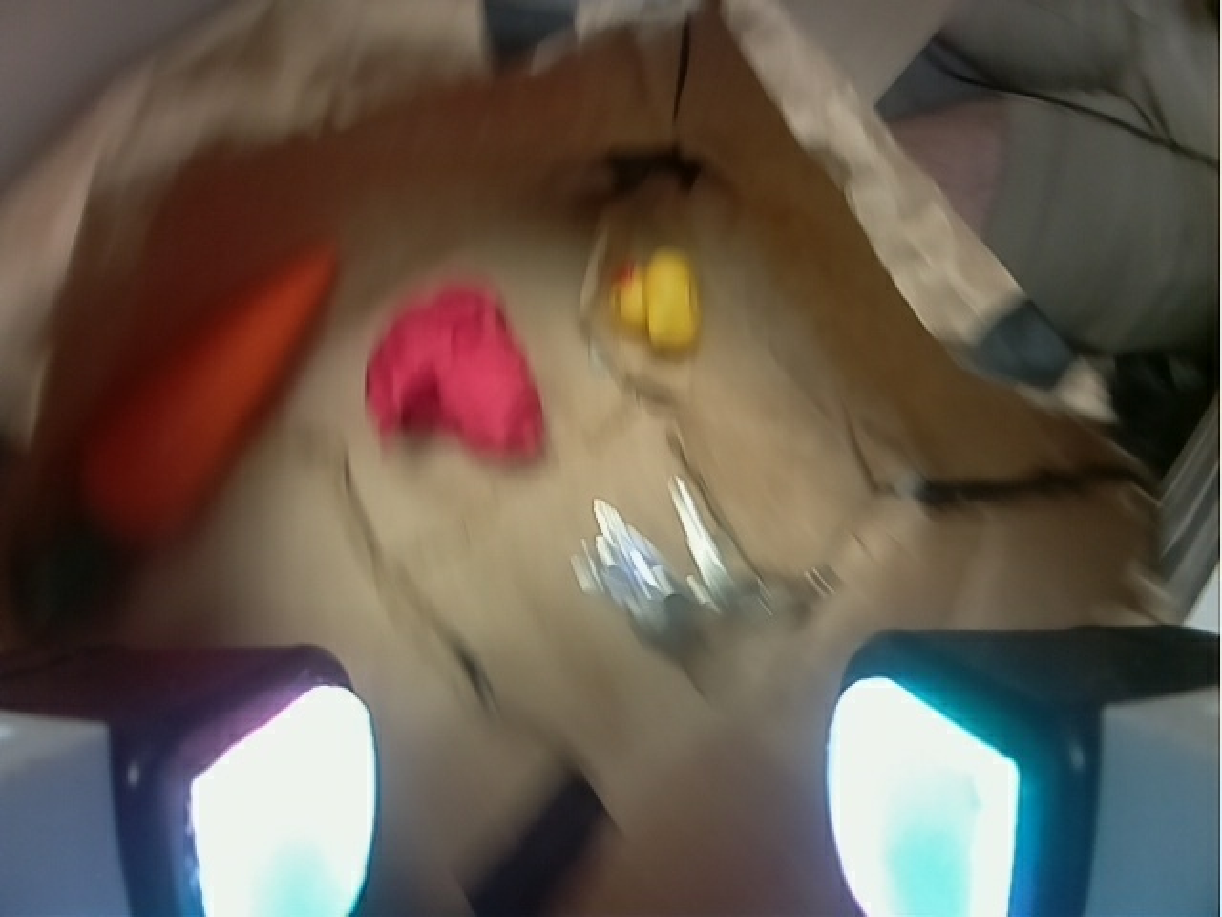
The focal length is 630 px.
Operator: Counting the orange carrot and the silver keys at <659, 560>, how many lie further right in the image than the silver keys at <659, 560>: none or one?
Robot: none
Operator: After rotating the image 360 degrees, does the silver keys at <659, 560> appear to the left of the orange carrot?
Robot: no
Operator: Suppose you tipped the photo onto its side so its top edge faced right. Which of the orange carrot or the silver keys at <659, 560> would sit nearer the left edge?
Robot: the silver keys
